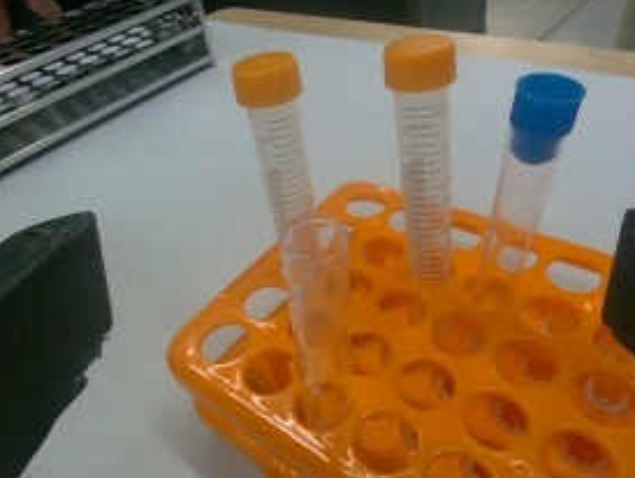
How long is the blue cap at <550, 93> from one end to the other? I need it in cm. Answer: 2
distance camera the orange rack
I need it in cm. Answer: 15
Would the blue cap at <550, 93> go between two walls 3 cm apart? Answer: yes
